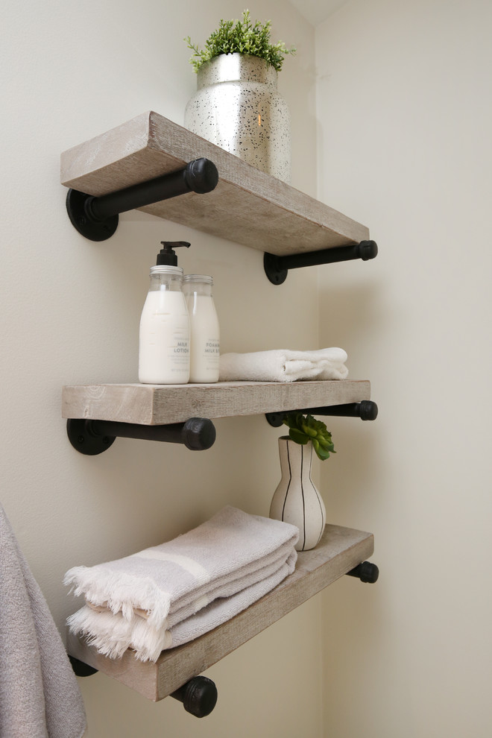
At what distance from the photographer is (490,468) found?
931mm

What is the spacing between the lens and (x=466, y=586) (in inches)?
37.6

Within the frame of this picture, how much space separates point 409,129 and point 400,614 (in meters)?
1.06

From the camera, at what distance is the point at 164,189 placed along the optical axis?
1.83 feet

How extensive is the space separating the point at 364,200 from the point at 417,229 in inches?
6.2

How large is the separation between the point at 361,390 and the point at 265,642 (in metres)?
0.56

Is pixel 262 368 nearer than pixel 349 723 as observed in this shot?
Yes

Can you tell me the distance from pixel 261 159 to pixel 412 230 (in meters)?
0.46

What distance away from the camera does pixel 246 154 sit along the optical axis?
0.72 m

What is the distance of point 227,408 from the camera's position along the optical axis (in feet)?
1.91

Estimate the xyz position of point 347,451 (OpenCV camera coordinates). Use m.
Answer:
(0.24, 0.20, 1.14)

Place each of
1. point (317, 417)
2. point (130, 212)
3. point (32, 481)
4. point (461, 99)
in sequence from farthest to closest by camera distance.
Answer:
point (317, 417)
point (461, 99)
point (130, 212)
point (32, 481)

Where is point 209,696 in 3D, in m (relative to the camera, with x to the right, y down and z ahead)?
(-0.04, 0.35, 0.51)

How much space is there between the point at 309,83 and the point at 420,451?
3.05 feet

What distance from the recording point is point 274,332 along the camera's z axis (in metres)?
1.04

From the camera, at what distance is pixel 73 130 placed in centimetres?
65

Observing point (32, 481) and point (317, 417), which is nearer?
point (32, 481)

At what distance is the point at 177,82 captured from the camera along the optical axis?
2.66 feet

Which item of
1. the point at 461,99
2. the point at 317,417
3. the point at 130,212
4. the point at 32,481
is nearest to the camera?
the point at 32,481

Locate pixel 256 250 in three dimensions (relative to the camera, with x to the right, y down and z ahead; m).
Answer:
(0.02, -0.25, 0.99)

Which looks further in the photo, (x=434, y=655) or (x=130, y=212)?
(x=434, y=655)

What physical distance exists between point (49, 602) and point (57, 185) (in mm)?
537

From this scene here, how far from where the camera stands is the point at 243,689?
927 millimetres
